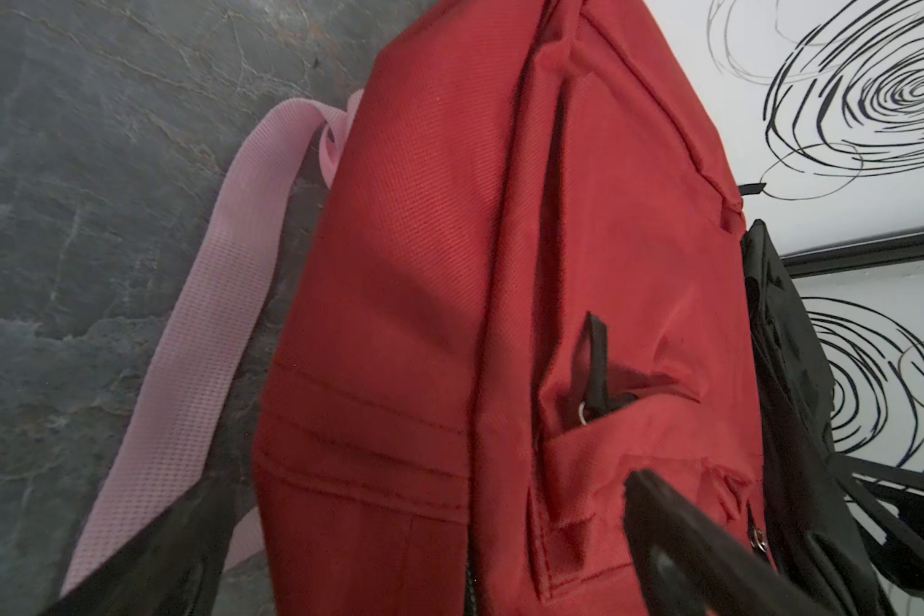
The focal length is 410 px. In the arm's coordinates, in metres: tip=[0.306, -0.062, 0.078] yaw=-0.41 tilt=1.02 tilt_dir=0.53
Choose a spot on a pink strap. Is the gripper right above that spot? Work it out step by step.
Pink strap: pixel (156, 469)
Going straight down, the gripper lands at: (396, 479)
Offset right in the picture ≈ -0.040 m
Offset up in the picture ≈ -0.001 m
Picture right, in the arm's axes = (cos(yaw), sin(yaw)) = (cos(-0.41), sin(-0.41)) = (0.917, -0.399)
Picture up, in the arm's axes = (-sin(yaw), cos(yaw)) = (0.399, 0.917)
Move = offset right × picture right + offset up × picture up = -0.040 × (0.917, -0.399) + (-0.001) × (0.399, 0.917) = (-0.037, 0.015) m
Target = tip + move = (0.306, -0.062) + (-0.037, 0.015) = (0.269, -0.047) m
Length of the move = √((-0.037)² + 0.015²) = 0.040 m
Lined up (within 0.02 m)? 0.040 ≥ 0.02, so no
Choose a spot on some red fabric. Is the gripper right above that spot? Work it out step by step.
Red fabric: pixel (534, 198)
Going straight down, the gripper lands at: (396, 479)
Offset right in the picture ≈ 0.043 m
Offset up in the picture ≈ 0.077 m
Picture right, in the arm's axes = (cos(yaw), sin(yaw)) = (cos(-0.41), sin(-0.41)) = (0.917, -0.399)
Picture up, in the arm's axes = (-sin(yaw), cos(yaw)) = (0.399, 0.917)
Move = offset right × picture right + offset up × picture up = 0.043 × (0.917, -0.399) + 0.077 × (0.399, 0.917) = (0.070, 0.053) m
Target = tip + move = (0.306, -0.062) + (0.070, 0.053) = (0.376, -0.009) m
Length of the move = √(0.070² + 0.053²) = 0.088 m
Lined up (within 0.02 m)? 0.088 ≥ 0.02, so no
